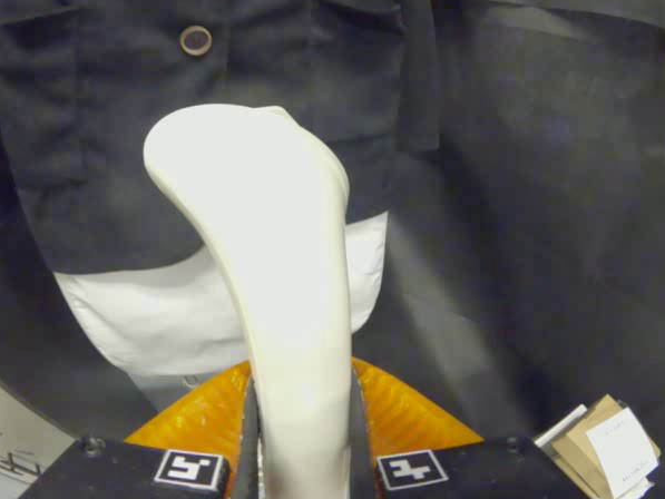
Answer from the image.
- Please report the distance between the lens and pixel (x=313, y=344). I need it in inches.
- About 5 in
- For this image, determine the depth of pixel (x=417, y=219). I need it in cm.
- About 74 cm
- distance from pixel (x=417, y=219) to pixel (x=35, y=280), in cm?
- About 69 cm
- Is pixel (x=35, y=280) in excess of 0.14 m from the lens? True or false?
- True
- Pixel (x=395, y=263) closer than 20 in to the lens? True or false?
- False
